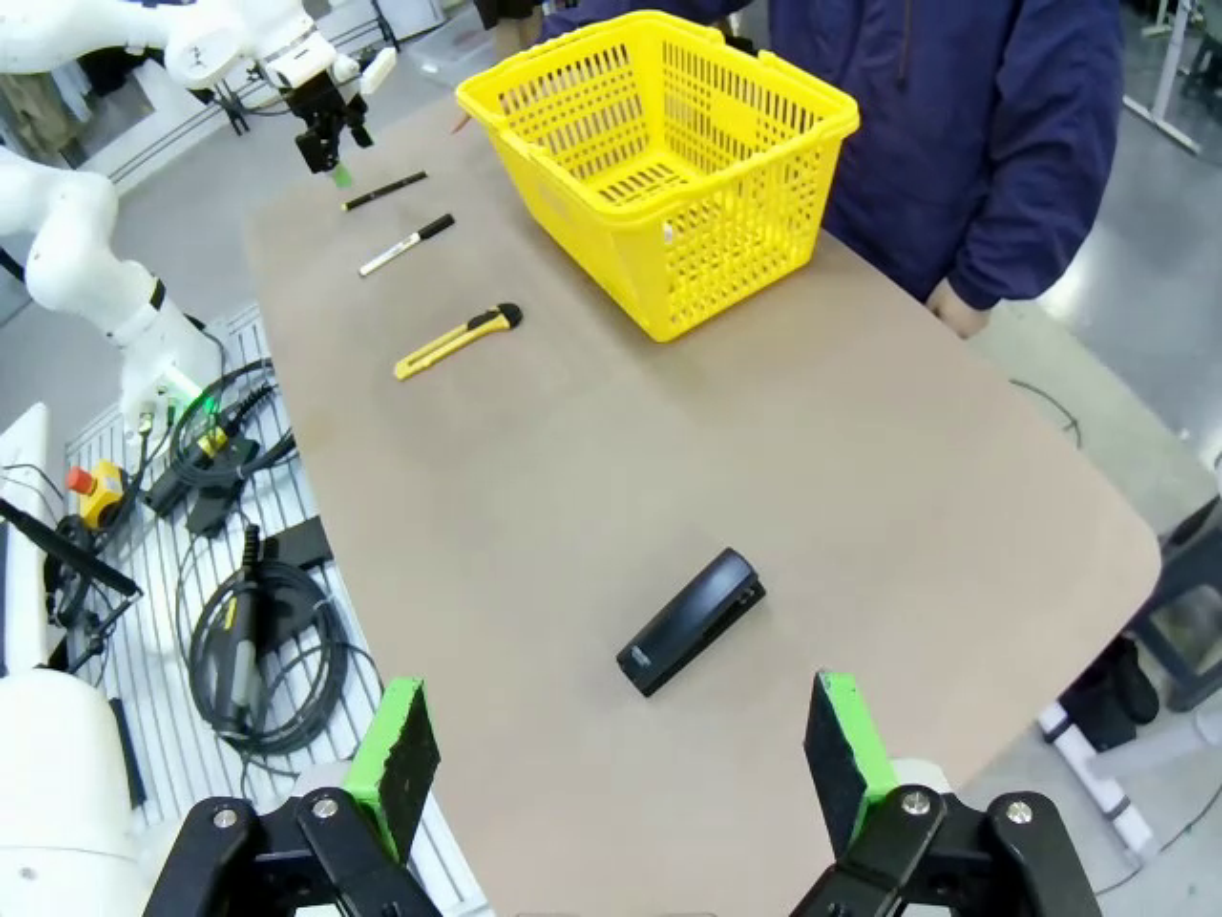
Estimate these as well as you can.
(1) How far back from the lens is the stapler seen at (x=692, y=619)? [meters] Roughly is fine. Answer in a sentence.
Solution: The camera is separated from the stapler seen at (x=692, y=619) by 0.46 meters.
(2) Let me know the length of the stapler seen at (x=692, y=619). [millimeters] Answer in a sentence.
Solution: Measured along its longest side, the stapler seen at (x=692, y=619) is about 113 millimeters.
